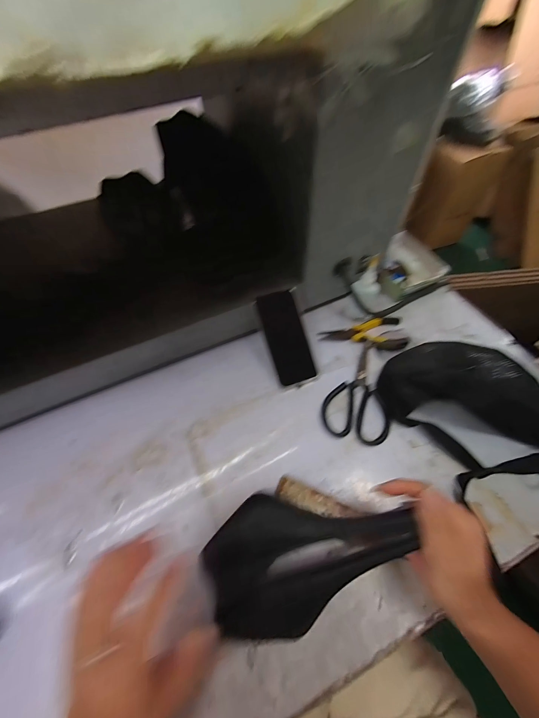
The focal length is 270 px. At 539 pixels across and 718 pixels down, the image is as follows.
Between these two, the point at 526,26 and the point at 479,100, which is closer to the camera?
the point at 479,100

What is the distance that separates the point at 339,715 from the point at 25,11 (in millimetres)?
756

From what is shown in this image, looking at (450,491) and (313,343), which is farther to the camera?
(313,343)

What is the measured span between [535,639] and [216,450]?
0.384 metres

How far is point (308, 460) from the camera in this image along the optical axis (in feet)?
1.316

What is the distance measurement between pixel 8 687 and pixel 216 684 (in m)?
0.243

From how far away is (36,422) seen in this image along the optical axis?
0.426 metres

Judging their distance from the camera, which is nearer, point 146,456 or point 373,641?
point 373,641

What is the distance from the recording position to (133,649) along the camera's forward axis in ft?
0.605

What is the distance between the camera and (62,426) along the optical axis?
42.7 centimetres

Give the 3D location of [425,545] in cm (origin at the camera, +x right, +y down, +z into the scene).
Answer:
(14.6, 17.5, 25.3)

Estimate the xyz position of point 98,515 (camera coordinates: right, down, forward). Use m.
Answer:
(-0.242, 0.222, 0.382)

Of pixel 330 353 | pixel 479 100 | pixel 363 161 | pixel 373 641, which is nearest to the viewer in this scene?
pixel 373 641

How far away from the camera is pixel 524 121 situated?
1.681m

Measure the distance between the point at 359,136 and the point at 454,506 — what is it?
416 mm

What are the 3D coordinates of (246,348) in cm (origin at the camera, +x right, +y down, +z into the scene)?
(-4.5, -2.0, 52.1)

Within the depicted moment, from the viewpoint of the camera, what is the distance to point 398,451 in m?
0.401

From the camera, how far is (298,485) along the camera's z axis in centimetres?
37.4

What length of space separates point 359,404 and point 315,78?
0.397 meters

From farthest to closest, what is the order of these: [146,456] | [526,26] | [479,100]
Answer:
[526,26] > [479,100] > [146,456]

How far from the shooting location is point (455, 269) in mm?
1995

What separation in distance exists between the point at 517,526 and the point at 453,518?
7.48 inches

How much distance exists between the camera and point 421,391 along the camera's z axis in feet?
1.256
